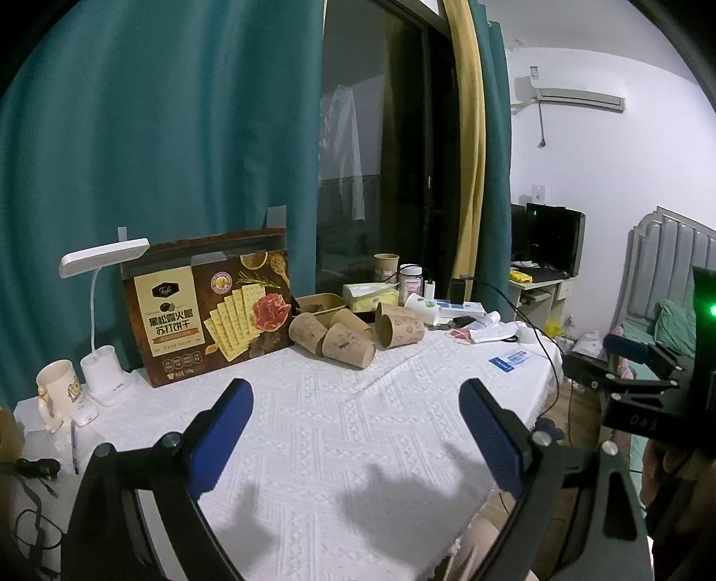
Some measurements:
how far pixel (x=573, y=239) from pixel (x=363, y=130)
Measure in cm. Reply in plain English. I get 148.0 cm.
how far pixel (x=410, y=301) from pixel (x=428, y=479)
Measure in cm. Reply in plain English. I get 46.4 cm.
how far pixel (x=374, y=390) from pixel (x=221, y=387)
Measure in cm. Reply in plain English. I get 27.3 cm.
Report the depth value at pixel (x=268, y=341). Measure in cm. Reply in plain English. 55.4 cm, roughly.
